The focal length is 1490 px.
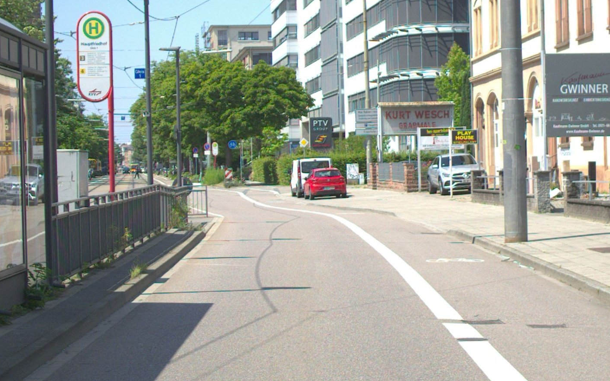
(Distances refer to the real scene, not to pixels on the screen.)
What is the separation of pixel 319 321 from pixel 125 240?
687 centimetres

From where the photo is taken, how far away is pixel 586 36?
46758 mm

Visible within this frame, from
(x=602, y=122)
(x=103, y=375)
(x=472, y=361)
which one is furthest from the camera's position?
(x=602, y=122)

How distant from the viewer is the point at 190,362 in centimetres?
1150

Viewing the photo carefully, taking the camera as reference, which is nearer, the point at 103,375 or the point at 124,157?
the point at 103,375

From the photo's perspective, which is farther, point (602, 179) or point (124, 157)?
point (602, 179)

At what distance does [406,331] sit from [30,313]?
136 inches

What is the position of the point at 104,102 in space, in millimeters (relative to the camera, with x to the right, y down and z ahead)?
(-3097, -1356, 23036)

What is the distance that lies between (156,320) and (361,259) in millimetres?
9193

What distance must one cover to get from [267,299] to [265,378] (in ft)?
20.8

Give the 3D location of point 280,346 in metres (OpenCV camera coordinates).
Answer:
(-0.21, 1.29, 12.37)

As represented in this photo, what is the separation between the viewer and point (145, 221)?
77.5 ft

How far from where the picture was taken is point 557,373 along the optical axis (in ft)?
35.6

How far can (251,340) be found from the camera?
509 inches

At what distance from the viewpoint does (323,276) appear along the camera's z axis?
65.9 ft

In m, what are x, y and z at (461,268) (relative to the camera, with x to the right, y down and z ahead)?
(2.24, 1.12, 21.27)

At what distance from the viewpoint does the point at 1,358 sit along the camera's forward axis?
35.5 ft

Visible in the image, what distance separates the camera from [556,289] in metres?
17.9

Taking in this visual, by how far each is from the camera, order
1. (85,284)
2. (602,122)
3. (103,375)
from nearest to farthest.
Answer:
(103,375)
(85,284)
(602,122)

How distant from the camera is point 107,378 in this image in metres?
10.6

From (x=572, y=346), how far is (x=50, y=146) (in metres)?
5.82

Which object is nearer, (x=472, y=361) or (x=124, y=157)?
(x=472, y=361)

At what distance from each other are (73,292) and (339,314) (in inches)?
114
